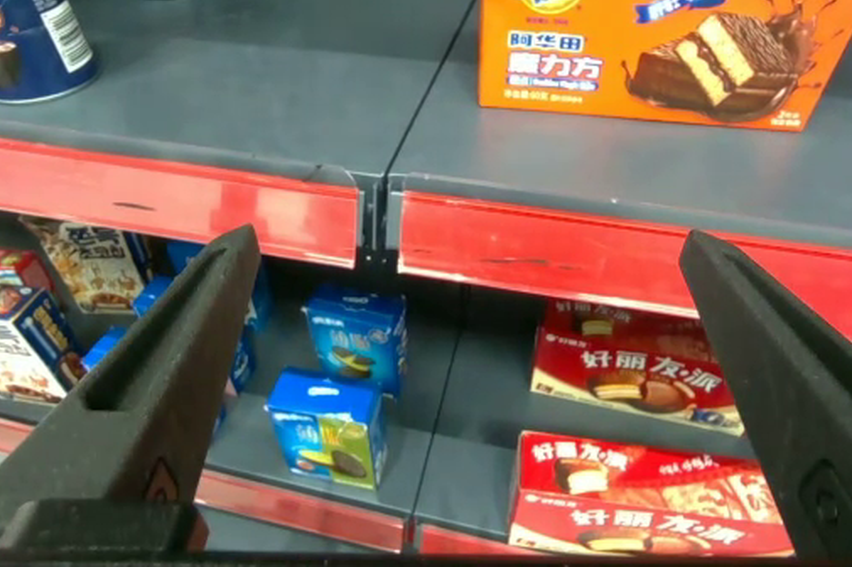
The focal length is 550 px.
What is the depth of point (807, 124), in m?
0.32
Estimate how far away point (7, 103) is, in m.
0.32
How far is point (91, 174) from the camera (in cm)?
29.8
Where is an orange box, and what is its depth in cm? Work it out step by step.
Position in the image: (675, 41)
Edges: (481, 45), (846, 45)
Size in pixels = 846 - 481 = 365 px
Actual size ~ 18.8 cm
Distance = focal length * actual size / size in pixels = 550 * 18.8 / 365 = 28.3 cm
